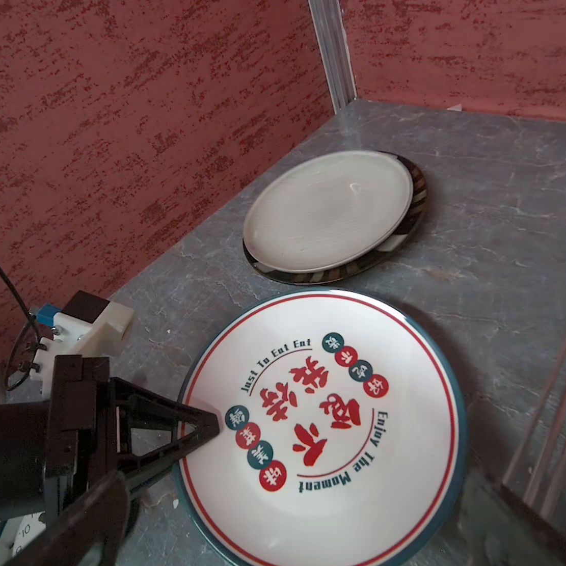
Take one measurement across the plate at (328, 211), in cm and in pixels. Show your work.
Actual size ≈ 20.1 cm
Edges: (249, 250), (407, 171)
Size in pixels = √((407 - 249)² + (250 - 171)²) = 177 px
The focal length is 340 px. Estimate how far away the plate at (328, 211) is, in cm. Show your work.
Distance = focal length · actual size / size in pixels = 340 · 20.1 / 177 = 38.6 cm
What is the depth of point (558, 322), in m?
0.27
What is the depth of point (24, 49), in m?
0.40
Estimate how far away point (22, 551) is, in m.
0.07
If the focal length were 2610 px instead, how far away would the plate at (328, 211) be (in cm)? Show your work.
Distance = focal length · actual size / size in pixels = 2610 · 20.1 / 177 = 296.4 cm
